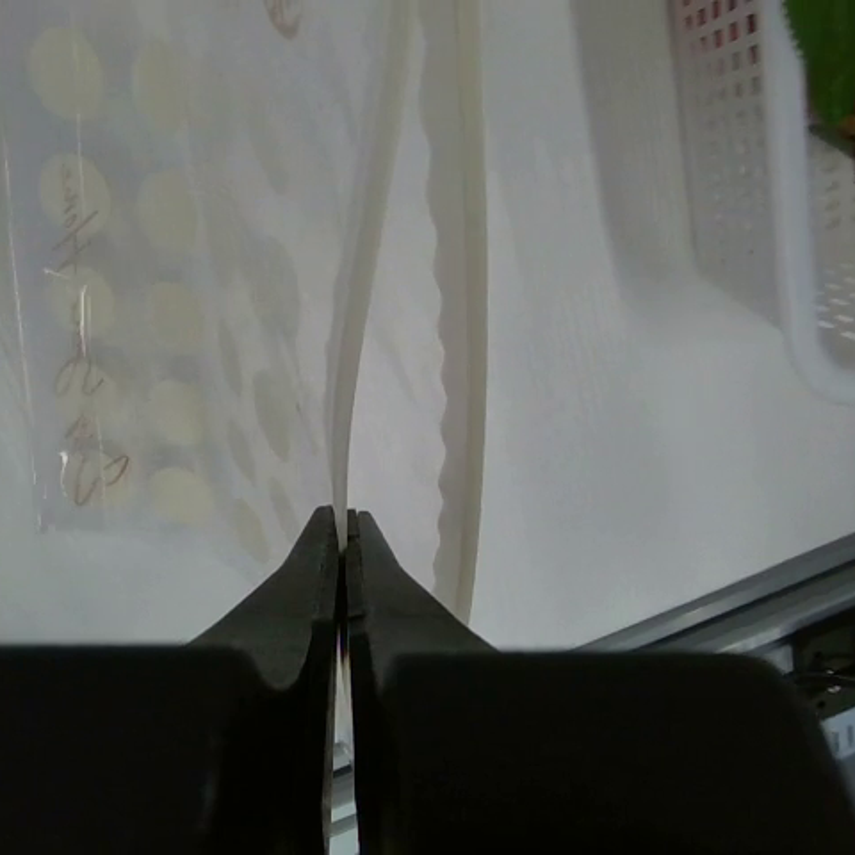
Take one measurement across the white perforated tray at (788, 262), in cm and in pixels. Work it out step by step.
Physical span ~ 12.6 cm
Opposite edges: (792, 41), (829, 396)
Span in pixels = sqrt((829 - 792)**2 + (396 - 41)**2) = 357 px
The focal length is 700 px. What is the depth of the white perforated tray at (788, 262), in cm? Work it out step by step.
Depth = focal length * physical span / span in pixels = 700 * 12.6 / 357 = 24.7 cm
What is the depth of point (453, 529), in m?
0.368
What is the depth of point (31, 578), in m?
0.329
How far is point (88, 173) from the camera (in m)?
0.286
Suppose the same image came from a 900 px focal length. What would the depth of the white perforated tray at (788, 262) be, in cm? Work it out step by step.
Depth = focal length * physical span / span in pixels = 900 * 12.6 / 357 = 31.8 cm
